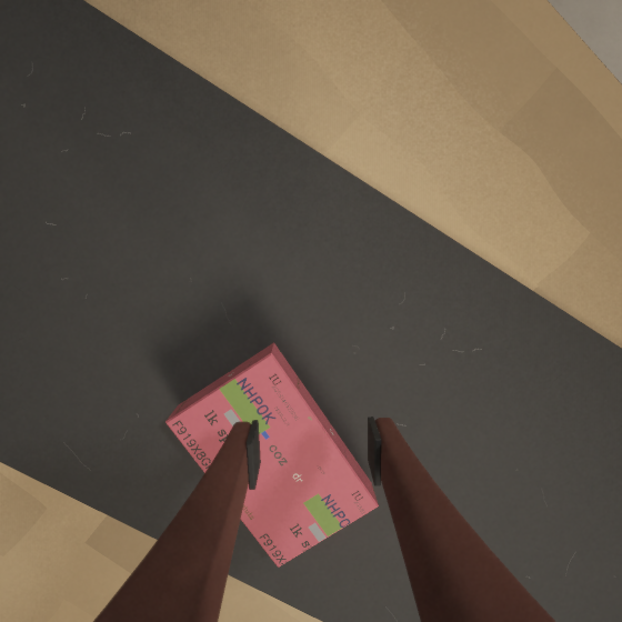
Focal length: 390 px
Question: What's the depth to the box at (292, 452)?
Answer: around 19.3 cm

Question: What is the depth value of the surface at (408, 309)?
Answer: around 20.5 cm

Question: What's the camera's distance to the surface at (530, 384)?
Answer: around 21.4 cm

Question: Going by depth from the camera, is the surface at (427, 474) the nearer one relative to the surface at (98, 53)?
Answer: yep

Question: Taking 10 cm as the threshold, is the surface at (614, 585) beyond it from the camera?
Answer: yep

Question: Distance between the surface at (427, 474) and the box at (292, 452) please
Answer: around 9.6 cm

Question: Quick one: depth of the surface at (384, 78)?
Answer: around 18.8 cm

